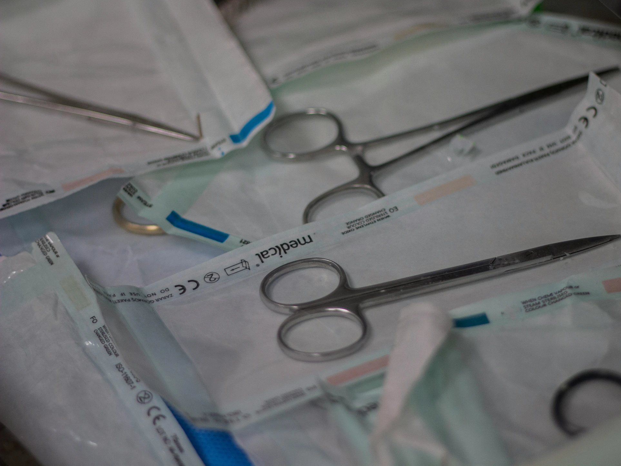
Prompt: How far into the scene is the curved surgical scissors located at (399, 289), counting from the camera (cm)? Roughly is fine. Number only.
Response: 31

